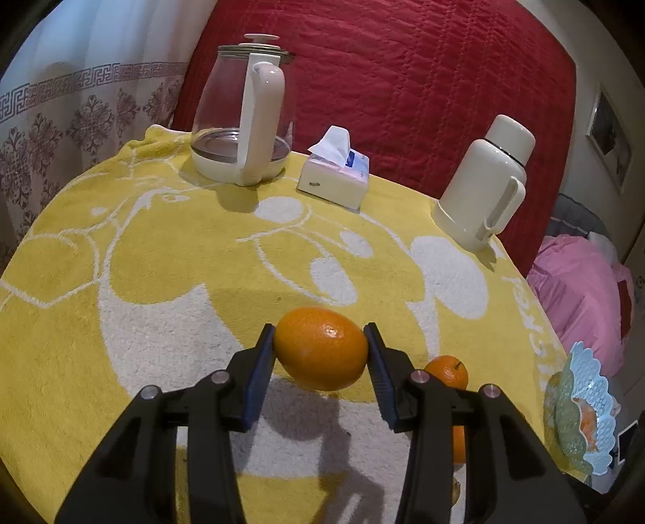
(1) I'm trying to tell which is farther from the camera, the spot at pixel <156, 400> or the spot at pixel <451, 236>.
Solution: The spot at pixel <451, 236>
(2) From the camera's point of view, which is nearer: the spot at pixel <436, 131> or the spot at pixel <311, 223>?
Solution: The spot at pixel <311, 223>
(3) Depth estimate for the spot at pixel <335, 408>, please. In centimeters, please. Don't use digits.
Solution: Fifteen centimetres
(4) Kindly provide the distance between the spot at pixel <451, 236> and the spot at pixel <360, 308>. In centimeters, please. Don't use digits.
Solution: Twenty-eight centimetres
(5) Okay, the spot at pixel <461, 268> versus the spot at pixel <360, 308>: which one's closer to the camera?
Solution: The spot at pixel <360, 308>
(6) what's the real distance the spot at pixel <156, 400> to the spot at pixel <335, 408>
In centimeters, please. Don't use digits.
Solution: Twelve centimetres
